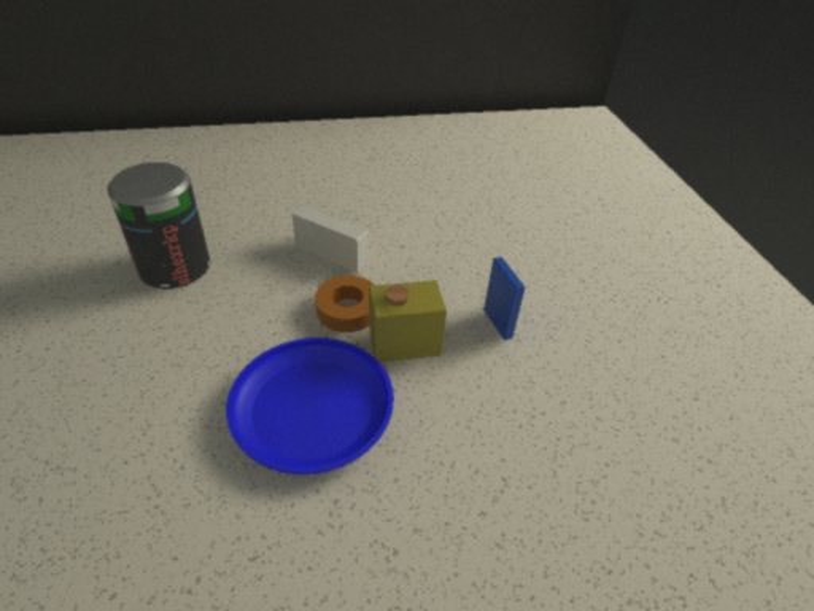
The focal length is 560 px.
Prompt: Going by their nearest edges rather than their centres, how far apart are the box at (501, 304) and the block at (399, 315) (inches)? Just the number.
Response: 2

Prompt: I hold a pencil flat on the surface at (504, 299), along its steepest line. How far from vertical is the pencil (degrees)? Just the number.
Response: 0

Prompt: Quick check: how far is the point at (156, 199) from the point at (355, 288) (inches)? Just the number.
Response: 8

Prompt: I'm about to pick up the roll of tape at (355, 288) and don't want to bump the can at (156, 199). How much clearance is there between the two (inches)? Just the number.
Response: 5

